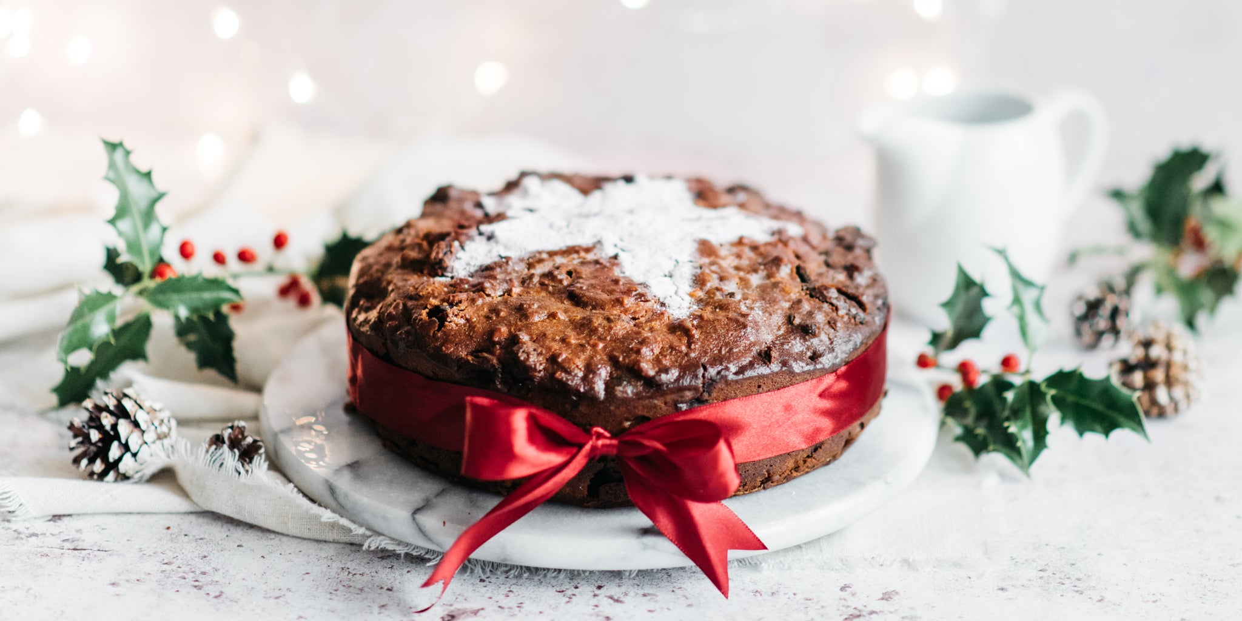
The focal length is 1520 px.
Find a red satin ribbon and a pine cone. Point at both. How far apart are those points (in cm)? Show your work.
Red satin ribbon: at (647, 451), depth ≈ 53.2 cm
Pine cone: at (119, 435), depth ≈ 59.4 cm
Gap in the image plane ≈ 20.6 cm
Depth gap = 59.4 - 53.2 = 6.2 cm
Straight-line distance = √(gap in the image plane² + depth gap²) = √(20.6² + 6.2²) = 21.5 cm
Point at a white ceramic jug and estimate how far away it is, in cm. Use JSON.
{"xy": [974, 188], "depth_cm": 74.4}
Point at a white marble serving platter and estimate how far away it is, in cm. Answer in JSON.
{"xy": [559, 528], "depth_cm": 54.2}
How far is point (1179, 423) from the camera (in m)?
0.681
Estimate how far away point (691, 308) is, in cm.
56.8
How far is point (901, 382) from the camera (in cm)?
65.5
